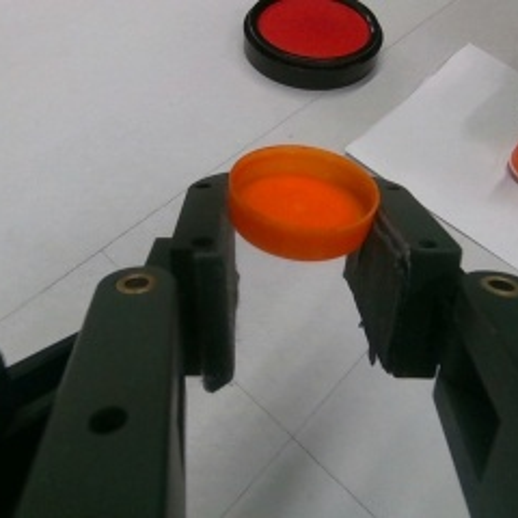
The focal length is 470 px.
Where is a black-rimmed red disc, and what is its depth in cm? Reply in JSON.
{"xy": [314, 37], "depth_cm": 22.4}
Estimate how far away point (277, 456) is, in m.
0.13
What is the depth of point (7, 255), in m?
0.16
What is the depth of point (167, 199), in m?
0.18
